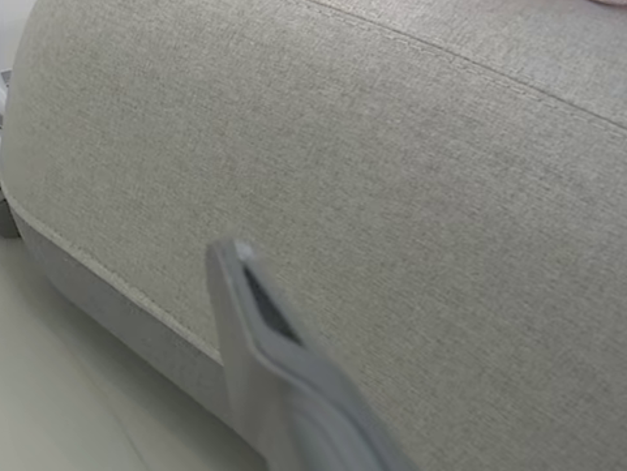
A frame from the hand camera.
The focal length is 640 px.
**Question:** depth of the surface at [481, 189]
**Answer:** 12.4 inches

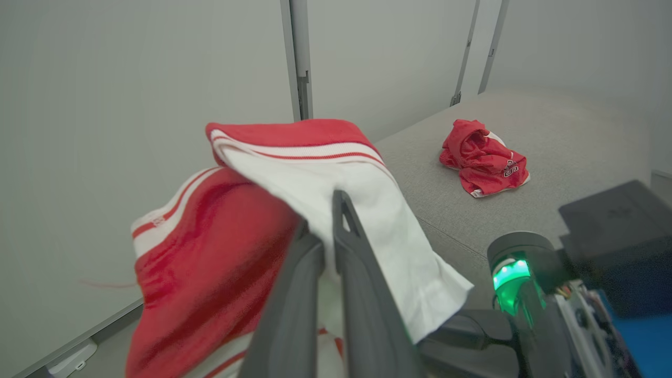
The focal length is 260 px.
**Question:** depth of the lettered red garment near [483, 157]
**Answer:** 18.3 inches

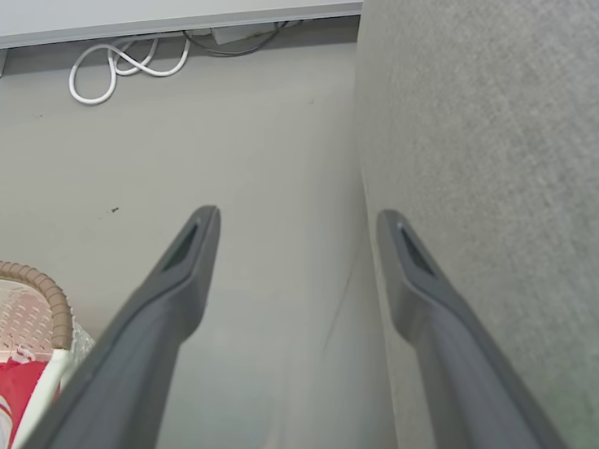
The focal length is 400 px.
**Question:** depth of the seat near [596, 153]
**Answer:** 3.6 inches

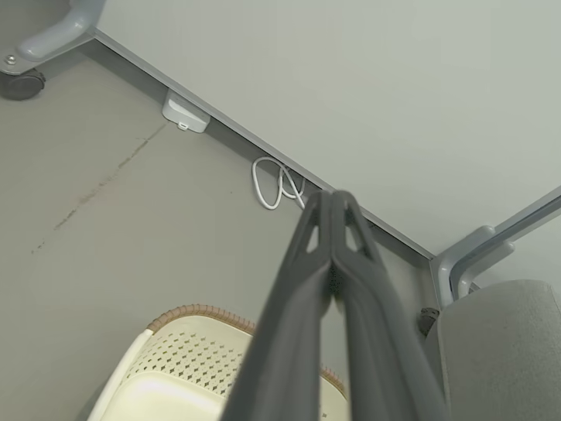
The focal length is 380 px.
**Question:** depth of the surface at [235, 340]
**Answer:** 18.5 inches

